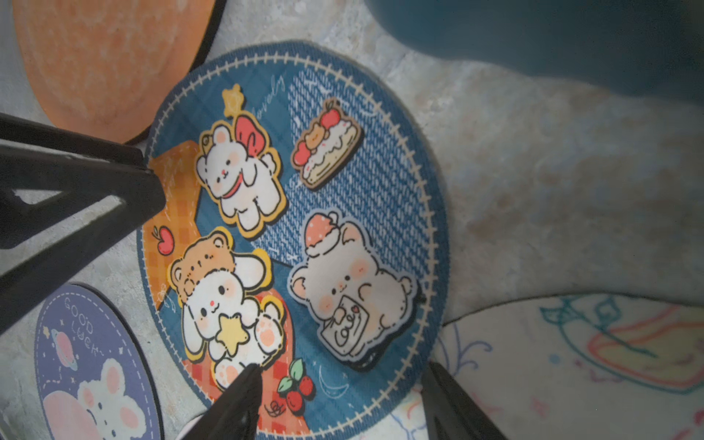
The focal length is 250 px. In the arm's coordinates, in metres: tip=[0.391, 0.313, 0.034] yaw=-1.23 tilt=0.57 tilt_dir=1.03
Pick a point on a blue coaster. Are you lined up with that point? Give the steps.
Blue coaster: at (294, 251)
Where the gripper would land: (357, 350)
Gap right in the image: about -0.032 m
Gap up in the image: about 0.039 m
Image right, in the arm's axes = (cos(yaw), sin(yaw)) = (cos(-1.23), sin(-1.23)) = (0.334, -0.942)
Image up, in the arm's axes = (-sin(yaw), cos(yaw)) = (0.942, 0.334)
Move = gap right * image right + gap up * image up = -0.032 * (0.334, -0.942) + 0.039 * (0.942, 0.334) = (0.026, 0.043) m
Target = tip + move = (0.391, 0.313) + (0.026, 0.043) = (0.417, 0.356) m
Length of the move = sqrt(0.026^2 + 0.043^2) = 0.050 m
Lined up (within 0.02 m)? 0.050 >= 0.02, so no
